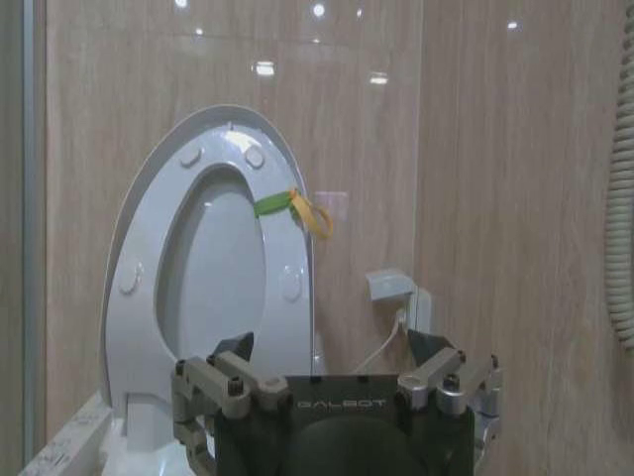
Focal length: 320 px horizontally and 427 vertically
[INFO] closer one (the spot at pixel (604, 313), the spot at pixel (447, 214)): the spot at pixel (604, 313)
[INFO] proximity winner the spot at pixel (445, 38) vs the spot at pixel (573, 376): the spot at pixel (573, 376)
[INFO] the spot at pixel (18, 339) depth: 853 millimetres
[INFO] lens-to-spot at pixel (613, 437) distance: 308 millimetres
